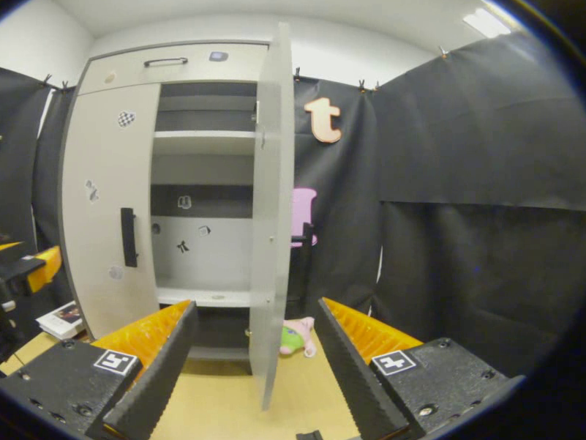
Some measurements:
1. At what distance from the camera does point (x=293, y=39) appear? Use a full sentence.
Seen from the camera, point (x=293, y=39) lies at a depth of 42.7 inches.
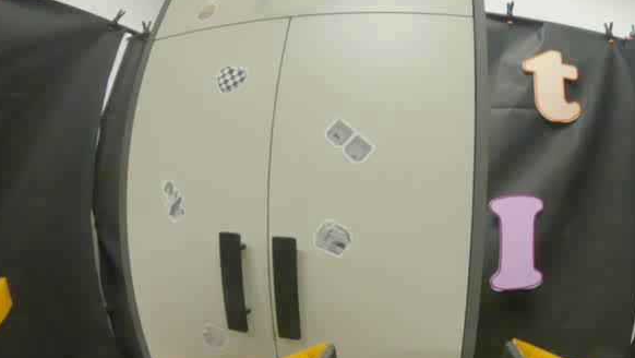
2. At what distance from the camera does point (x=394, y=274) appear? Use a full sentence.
Seen from the camera, point (x=394, y=274) lies at a depth of 16.0 inches.
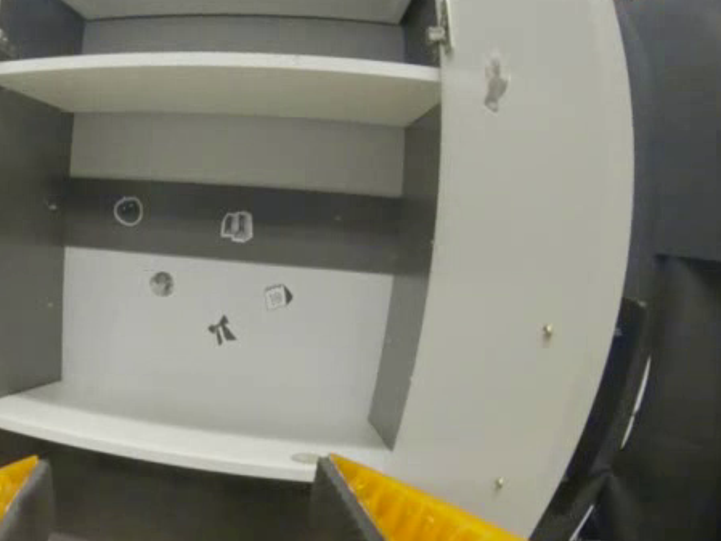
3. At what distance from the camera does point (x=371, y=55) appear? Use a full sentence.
Seen from the camera, point (x=371, y=55) lies at a depth of 28.8 inches.
